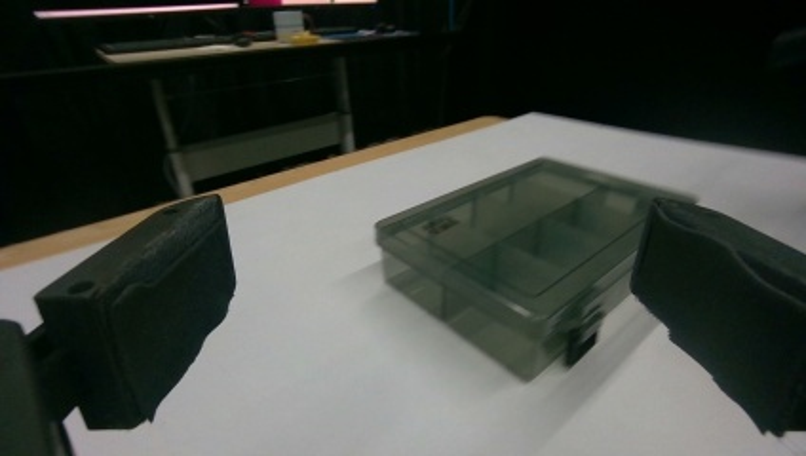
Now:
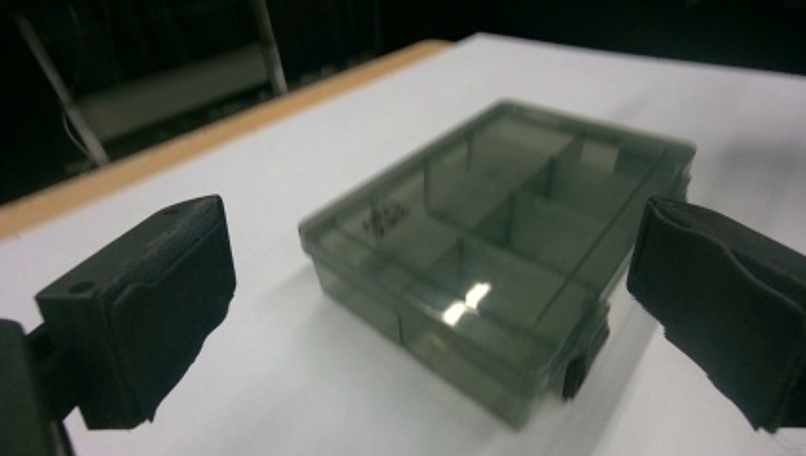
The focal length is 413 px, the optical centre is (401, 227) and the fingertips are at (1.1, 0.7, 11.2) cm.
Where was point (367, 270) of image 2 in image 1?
[423, 254]
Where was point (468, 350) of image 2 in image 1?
[492, 307]
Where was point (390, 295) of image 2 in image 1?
[439, 270]
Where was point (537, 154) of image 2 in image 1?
[565, 196]
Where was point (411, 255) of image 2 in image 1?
[457, 248]
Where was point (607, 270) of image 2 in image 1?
[605, 268]
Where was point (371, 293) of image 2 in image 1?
[424, 270]
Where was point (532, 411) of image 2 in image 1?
[540, 368]
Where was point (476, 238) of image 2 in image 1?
[507, 243]
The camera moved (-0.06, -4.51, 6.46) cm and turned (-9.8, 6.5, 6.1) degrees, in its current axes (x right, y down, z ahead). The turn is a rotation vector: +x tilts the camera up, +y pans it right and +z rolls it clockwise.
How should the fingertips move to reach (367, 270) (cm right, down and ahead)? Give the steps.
Same point in image 1: (423, 254)
Lens distortion: small
Corrected for the turn = (423, 254) rotated by (9.8, -6.5, -6.1) degrees = (375, 183)
Shift in y = 183 − 270 = -87 px
Pixels from centre = 183 − 227 = -44 px
Depth = (focal length × move down − pixels from centre × move ahead) ÷ shift = (413 × (-4.51) − (-44) × 6.46) ÷ (-87) = (-1862.63 − (-284.24)) ÷ (-87) = -1578.39 ÷ (-87) = 18.1 cm
Right of the camera = (x − centre x) × depth ÷ focal length = (367 − 401) × 18.1 ÷ 413 = -1.5 cm
Down from the camera = (y − centre y) × depth ÷ focal length = (270 − 227) × 18.1 ÷ 413 = 1.9 cm
From the fingertips = (right, down, depth) − fingertips = (-1.5, 1.9, 18.1) − (1.1, 0.7, 11.2) = (-2.6, 1.2, 6.9) cm
Between the fingers? no
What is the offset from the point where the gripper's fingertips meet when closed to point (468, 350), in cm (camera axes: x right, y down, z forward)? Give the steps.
Same point in image 1: (492, 307)
Lens distortion: small
Corrected for the turn = (492, 307) rotated by (9.8, -6.5, -6.1) degrees = (447, 227)
Shift in y = 227 − 350 = -123 px
Pixels from centre = 227 − 227 = 0 px
Depth = (focal length × move down − pixels from centre × move ahead) ÷ shift = (413 × (-4.51) − 0 × 6.46) ÷ (-123) = (-1862.63 − 0) ÷ (-123) = -1862.63 ÷ (-123) = 15.1 cm
Right of the camera = (x − centre x) × depth ÷ focal length = (468 − 401) × 15.1 ÷ 413 = 2.4 cm
Down from the camera = (y − centre y) × depth ÷ focal length = (350 − 227) × 15.1 ÷ 413 = 4.5 cm
From the fingertips = (right, down, depth) − fingertips = (2.4, 4.5, 15.1) − (1.1, 0.7, 11.2) = (1.3, 3.8, 3.9) cm
Between the fingers? no
